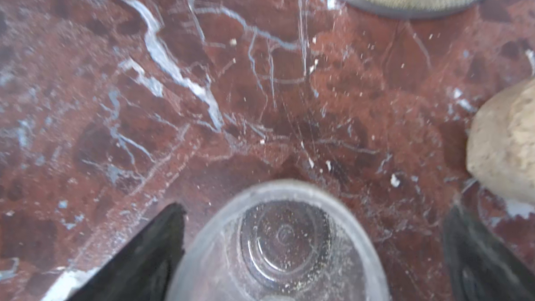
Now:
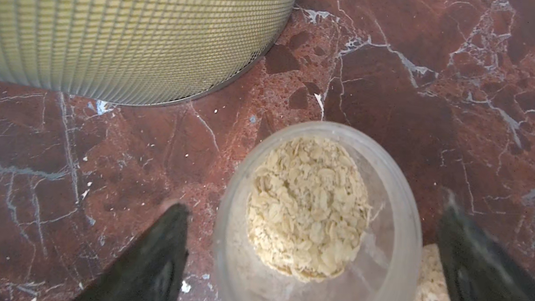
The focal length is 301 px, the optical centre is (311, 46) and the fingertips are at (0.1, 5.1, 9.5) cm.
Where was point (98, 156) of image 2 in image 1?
[325, 41]
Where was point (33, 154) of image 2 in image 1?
[272, 23]
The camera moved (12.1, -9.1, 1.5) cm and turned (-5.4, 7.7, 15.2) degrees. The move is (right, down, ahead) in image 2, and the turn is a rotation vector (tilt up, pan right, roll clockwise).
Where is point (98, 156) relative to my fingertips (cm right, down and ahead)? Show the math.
In image 1: (325, 41)
Lens distortion: small
Corrected for the turn = (325, 41) rotated by (5.4, -7.7, -15.2) degrees = (279, 15)
Parallax in x = 279 − 98 = 181 px
Pixels from centre = 279 − 311 = -32 px
Depth = (focal length × move right − pixels from centre × move ahead) / parallax = (301 × 12.1 − (-32) × 1.5) / 181 = (3642.1 − (-48)) / 181 = 3690.1 / 181 = 20.4 cm
Right of the camera ≈ -14.5 cm
Down from the camera ≈ 7.0 cm
Offset = (right, down, depth) − fingertips = (-14.5, 7.0, 20.4) − (0.1, 5.1, 9.5) = (-14.6, 1.9, 10.9) cm
If I closed now, would that point be between the fingertips? no
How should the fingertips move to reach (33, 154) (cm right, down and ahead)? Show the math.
In image 1: (272, 23)
Lens distortion: small
Corrected for the turn = (272, 23) rotated by (5.4, -7.7, -15.2) degrees = (221, 10)
Parallax in x = 221 − 33 = 188 px
Pixels from centre = 221 − 311 = -90 px
Depth = (focal length × move right − pixels from centre × move ahead) / parallax = (301 × 12.1 − (-90) × 1.5) / 188 = (3642.1 − (-135)) / 188 = 3777.1 / 188 = 20.1 cm
Right of the camera ≈ -18.7 cm
Down from the camera ≈ 6.8 cm
Offset = (right, down, depth) − fingertips = (-18.7, 6.8, 20.1) − (0.1, 5.1, 9.5) = (-18.8, 1.7, 10.6) cm
If I closed now, would that point be between the fingertips? no
